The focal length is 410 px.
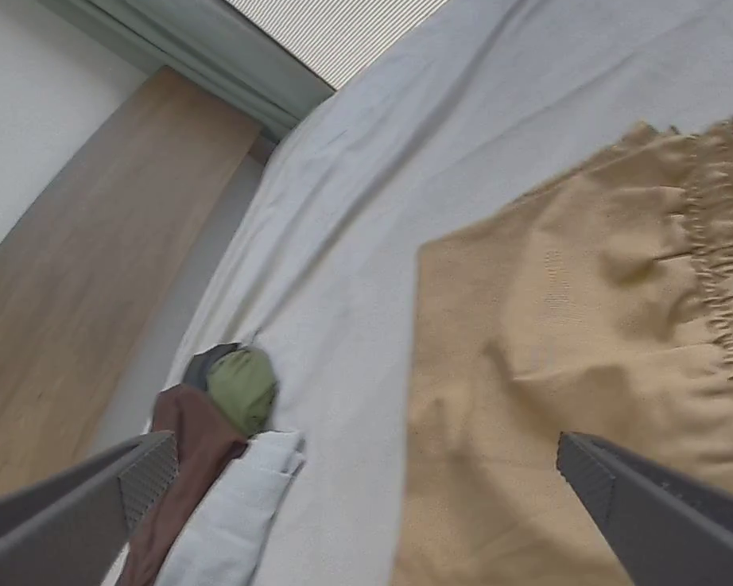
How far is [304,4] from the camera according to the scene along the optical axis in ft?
3.195

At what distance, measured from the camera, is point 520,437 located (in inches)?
7.07

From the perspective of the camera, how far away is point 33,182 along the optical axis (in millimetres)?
843

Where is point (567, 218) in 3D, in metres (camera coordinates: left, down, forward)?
(-0.117, -0.041, 0.222)

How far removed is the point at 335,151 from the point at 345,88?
0.375 m

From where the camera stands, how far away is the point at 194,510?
399 mm

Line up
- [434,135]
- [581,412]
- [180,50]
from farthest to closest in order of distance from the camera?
[180,50], [434,135], [581,412]

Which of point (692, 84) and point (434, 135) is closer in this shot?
point (692, 84)

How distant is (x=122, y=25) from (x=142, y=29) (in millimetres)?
81

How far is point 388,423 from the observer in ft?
1.023

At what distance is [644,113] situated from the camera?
24.3 cm

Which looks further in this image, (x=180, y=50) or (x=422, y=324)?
(x=180, y=50)

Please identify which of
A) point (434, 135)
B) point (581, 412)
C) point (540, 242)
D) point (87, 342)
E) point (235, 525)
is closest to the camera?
point (581, 412)

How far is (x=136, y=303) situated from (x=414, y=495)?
0.886 metres

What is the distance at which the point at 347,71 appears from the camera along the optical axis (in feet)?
3.681

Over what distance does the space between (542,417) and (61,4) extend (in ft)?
5.238

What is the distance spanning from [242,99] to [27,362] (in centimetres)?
93.0

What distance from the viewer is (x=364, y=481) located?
0.299 m

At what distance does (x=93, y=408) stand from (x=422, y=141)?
83.8cm

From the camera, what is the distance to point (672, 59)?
23.5 cm

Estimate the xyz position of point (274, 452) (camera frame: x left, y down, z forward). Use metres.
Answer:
(0.087, 0.154, 0.384)

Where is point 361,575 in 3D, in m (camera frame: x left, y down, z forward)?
(0.003, 0.191, 0.255)

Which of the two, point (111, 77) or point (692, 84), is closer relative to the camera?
point (692, 84)
